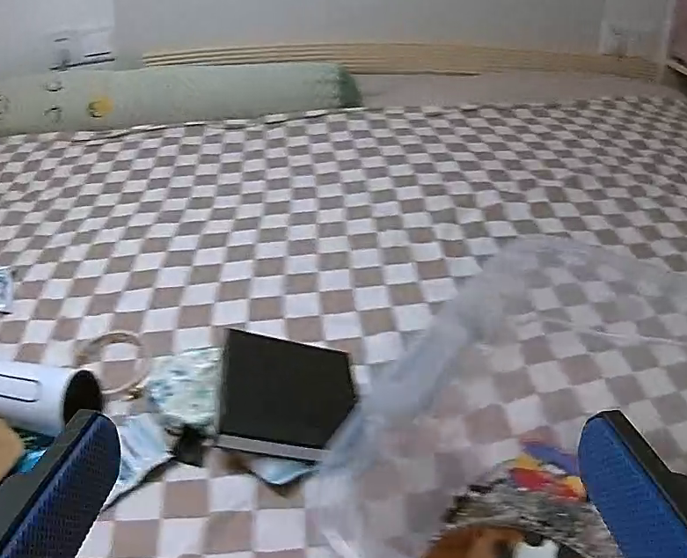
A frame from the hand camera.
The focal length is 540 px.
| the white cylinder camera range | 16.5 inches |
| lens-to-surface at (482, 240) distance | 27.7 inches |
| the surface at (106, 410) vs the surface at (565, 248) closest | The surface at (565, 248) |
